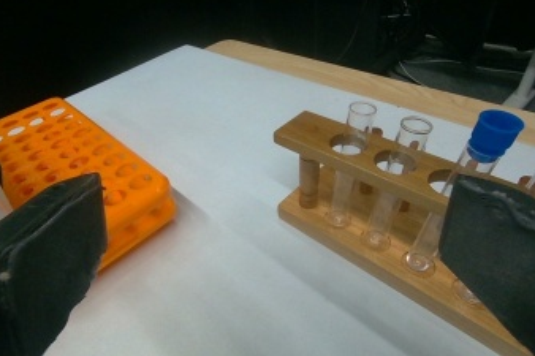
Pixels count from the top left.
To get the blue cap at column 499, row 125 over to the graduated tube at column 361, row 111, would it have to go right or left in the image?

left

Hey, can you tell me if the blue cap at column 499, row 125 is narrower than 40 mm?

Yes.

